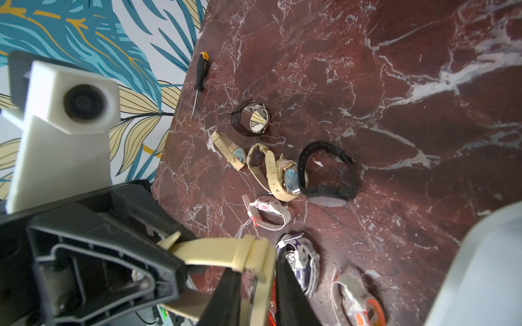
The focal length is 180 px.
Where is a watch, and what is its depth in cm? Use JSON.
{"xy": [232, 152], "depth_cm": 32.8}
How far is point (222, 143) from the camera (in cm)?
31.1
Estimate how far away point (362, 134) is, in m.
0.213
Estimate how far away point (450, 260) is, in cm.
15.4
